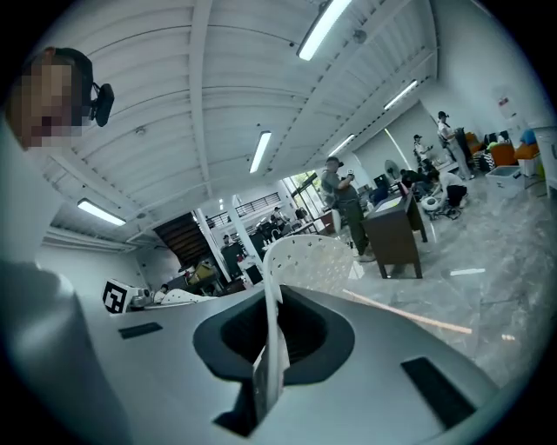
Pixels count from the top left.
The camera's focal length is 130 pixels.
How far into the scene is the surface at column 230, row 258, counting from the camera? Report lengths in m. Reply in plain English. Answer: Its depth is about 3.60 metres.
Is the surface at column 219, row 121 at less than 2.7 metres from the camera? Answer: yes
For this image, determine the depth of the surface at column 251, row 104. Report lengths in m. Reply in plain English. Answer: I'd say 1.60 metres.
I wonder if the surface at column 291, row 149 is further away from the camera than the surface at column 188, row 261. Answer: no
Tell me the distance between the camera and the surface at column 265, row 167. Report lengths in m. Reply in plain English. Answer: The camera is 3.84 metres from the surface at column 265, row 167.
